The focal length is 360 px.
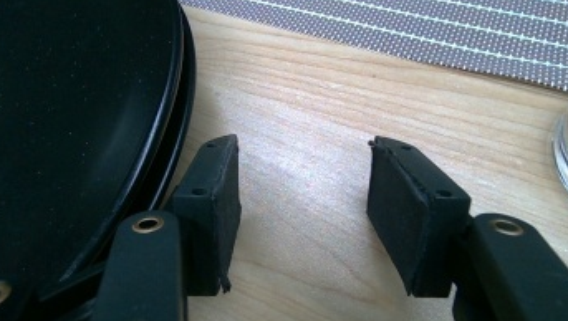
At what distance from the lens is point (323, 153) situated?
12.3 centimetres

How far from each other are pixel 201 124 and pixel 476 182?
9.6cm

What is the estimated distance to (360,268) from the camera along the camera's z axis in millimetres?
104

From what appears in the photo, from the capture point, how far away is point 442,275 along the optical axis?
0.075 m

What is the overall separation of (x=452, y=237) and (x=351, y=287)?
0.128 ft

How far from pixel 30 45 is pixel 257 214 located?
116 mm

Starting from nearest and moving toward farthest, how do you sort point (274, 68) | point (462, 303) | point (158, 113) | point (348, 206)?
point (462, 303) → point (158, 113) → point (348, 206) → point (274, 68)

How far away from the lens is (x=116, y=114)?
112 millimetres

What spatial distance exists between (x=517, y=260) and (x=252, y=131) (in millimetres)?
90

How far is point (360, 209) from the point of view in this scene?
112 millimetres

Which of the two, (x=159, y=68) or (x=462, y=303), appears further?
(x=159, y=68)

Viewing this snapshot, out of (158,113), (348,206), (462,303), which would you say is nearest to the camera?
(462,303)

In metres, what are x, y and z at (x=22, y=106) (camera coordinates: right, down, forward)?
(-0.098, -0.020, 0.131)

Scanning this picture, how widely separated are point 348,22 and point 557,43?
78 mm

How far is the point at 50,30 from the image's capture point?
140mm

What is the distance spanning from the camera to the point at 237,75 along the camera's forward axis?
14.5 cm

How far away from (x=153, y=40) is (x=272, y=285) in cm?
8.7

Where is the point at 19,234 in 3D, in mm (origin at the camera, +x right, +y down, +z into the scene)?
(-71, 20, 94)

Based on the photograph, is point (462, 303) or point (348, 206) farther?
point (348, 206)

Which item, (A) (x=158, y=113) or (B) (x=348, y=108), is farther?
(B) (x=348, y=108)

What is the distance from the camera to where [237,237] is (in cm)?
11.1

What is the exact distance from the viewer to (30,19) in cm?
14.4

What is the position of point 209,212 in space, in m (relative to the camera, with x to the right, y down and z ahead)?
(-0.014, 0.010, 0.069)
